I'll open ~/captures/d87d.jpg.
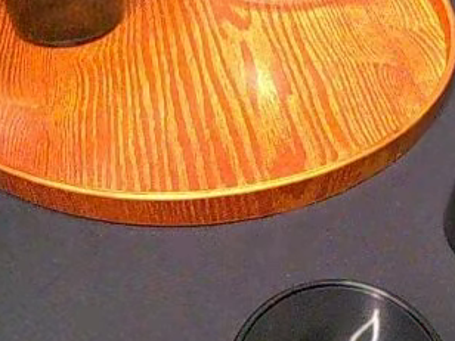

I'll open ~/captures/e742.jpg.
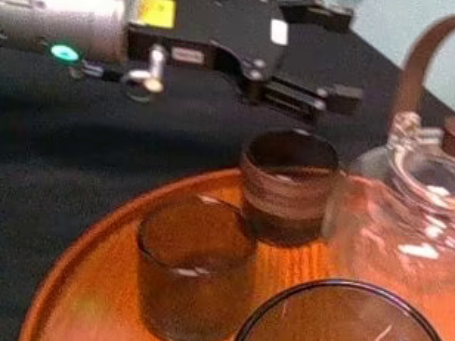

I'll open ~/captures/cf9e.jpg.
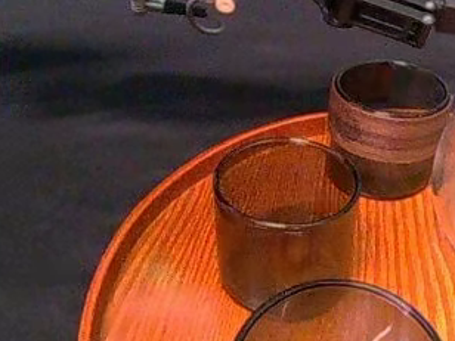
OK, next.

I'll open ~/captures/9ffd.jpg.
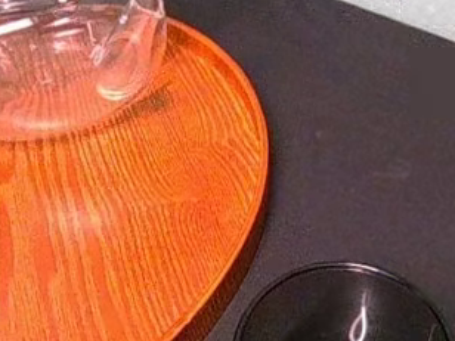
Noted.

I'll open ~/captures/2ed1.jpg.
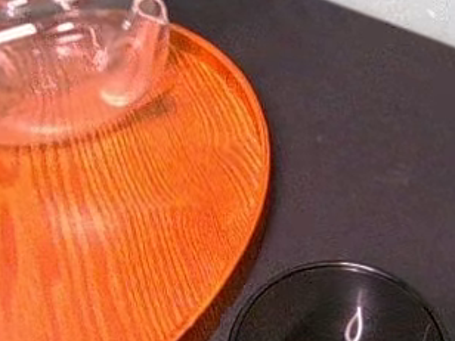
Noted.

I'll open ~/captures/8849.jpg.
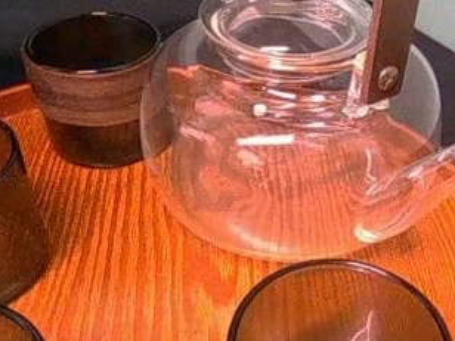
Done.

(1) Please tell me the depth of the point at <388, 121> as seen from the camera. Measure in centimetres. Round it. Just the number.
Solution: 23
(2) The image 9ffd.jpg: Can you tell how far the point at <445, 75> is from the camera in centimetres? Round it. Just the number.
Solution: 35
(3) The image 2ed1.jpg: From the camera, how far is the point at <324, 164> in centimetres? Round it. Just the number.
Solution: 31
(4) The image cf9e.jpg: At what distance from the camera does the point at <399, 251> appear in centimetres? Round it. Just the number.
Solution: 30
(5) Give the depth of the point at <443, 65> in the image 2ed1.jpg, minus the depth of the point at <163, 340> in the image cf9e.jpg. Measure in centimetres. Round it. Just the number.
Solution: 11
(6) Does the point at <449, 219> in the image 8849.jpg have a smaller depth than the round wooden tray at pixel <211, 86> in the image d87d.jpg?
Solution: yes
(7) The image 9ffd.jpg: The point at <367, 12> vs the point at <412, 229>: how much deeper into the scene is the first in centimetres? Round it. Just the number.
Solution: 15
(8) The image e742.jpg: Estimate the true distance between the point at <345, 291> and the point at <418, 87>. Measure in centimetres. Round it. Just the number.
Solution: 22
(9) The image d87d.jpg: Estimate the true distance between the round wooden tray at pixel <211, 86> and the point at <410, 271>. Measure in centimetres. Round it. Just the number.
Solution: 16
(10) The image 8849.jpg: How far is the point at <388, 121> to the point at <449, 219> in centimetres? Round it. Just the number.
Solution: 9
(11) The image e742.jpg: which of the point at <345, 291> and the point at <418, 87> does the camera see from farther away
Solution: point at <418, 87>
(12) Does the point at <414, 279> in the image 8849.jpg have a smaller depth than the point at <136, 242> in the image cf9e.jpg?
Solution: yes
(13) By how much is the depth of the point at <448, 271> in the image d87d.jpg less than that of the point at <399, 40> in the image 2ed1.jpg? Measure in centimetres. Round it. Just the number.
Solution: 15
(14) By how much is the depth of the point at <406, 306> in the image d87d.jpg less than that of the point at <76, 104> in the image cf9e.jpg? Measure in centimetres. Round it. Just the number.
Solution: 27
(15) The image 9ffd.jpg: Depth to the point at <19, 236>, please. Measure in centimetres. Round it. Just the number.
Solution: 28
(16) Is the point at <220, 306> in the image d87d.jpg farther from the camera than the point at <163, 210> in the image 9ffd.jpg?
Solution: no
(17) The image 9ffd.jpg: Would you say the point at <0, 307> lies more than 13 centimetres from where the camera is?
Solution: yes
